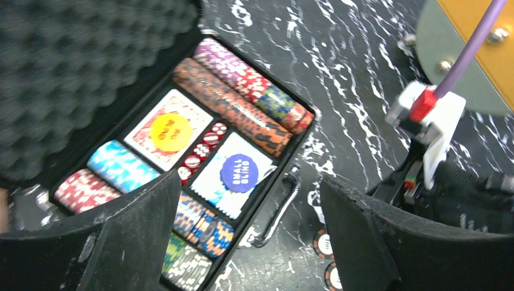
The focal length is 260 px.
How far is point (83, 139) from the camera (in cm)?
28.7
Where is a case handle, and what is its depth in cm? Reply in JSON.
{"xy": [259, 240], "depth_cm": 32.9}
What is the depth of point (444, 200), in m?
0.208
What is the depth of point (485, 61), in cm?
38.0
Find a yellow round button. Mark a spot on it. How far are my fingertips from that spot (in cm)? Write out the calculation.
Where the fingertips would meet: at (248, 179), depth ≈ 14.9 cm
Yellow round button: at (170, 130), depth ≈ 31.7 cm
Ahead = object depth - fingertip depth = 31.7 - 14.9 = 16.8 cm
Right of the fingertips ≈ -9.7 cm
Down from the fingertips ≈ -3.9 cm
Distance = √(ahead² + right² + down²) = √(16.8² + (-9.7)² + (-3.9)²) = 19.8 cm
